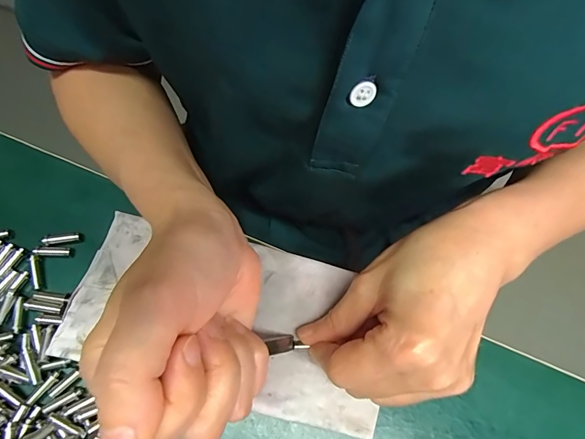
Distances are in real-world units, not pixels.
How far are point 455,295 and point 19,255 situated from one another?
237 millimetres

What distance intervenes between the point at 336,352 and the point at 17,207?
8.38 inches

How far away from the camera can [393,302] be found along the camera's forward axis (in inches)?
6.64

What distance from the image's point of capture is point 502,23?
0.455 feet

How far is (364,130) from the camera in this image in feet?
0.57

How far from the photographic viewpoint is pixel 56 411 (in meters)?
0.19

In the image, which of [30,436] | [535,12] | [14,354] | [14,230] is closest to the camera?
[535,12]

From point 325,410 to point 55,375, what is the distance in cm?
14.8

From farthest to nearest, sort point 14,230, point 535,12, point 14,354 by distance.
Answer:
1. point 14,230
2. point 14,354
3. point 535,12

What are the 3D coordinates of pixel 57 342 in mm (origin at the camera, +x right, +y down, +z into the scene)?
(-126, 66, 192)

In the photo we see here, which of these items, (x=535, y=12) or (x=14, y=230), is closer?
(x=535, y=12)

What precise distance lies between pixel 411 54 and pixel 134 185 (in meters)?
0.14

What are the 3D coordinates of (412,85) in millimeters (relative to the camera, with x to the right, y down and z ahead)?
(46, -51, 155)

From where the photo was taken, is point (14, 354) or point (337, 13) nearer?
point (337, 13)

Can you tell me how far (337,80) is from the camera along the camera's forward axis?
0.495 ft

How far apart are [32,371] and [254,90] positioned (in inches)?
7.13

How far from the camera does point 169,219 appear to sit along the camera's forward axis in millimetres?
161

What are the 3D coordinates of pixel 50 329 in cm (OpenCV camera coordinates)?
(-13.5, 6.2, 20.1)

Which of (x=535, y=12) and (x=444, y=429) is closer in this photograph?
(x=535, y=12)

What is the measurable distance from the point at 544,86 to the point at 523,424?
18.4 cm

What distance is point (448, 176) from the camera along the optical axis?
19.9 cm

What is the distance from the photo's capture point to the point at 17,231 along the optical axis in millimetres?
223

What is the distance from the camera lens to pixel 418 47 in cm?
14.4
